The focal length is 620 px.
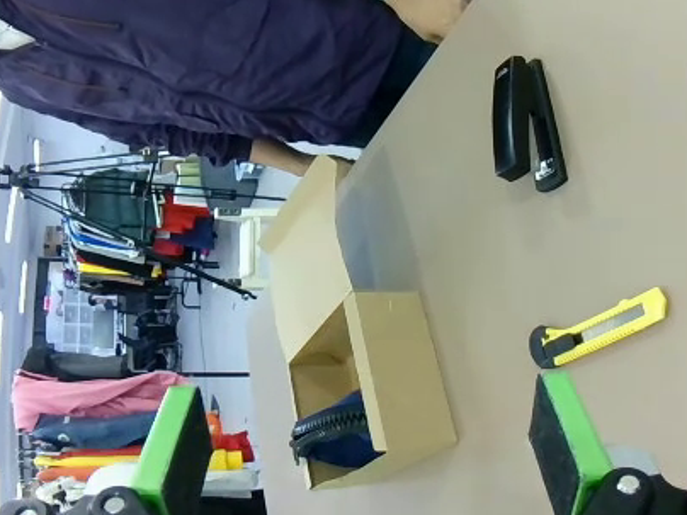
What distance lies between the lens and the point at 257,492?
223.9 cm

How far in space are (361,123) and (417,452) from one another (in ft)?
1.675

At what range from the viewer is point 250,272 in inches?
125.44

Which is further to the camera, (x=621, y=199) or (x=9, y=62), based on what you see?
(x=9, y=62)

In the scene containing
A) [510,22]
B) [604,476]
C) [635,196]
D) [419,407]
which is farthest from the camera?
[419,407]

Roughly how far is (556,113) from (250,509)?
2.076 meters

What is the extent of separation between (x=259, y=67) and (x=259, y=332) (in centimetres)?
63.7

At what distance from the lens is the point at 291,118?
89.5 cm

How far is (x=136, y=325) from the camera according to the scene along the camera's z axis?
6.847 metres

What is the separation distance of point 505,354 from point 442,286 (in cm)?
12.4

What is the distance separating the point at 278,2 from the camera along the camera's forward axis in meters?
0.746

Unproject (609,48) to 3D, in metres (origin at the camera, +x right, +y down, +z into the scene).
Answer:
(0.212, -0.164, 0.439)

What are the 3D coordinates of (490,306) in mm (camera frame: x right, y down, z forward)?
(141, 48, 579)

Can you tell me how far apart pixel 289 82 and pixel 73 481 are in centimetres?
172.3

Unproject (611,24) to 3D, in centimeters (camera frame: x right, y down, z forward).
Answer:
(21.4, -18.4, 43.5)

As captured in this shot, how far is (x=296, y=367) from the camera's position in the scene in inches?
33.49

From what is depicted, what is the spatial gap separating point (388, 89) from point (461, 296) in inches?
15.86

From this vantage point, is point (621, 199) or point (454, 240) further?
point (454, 240)

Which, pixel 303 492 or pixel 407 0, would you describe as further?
pixel 303 492

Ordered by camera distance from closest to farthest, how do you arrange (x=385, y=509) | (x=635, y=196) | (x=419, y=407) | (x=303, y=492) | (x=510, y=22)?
(x=635, y=196) → (x=510, y=22) → (x=419, y=407) → (x=385, y=509) → (x=303, y=492)

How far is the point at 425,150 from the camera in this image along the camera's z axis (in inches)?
27.41

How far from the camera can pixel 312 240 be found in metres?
0.785

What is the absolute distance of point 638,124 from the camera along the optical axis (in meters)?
0.415
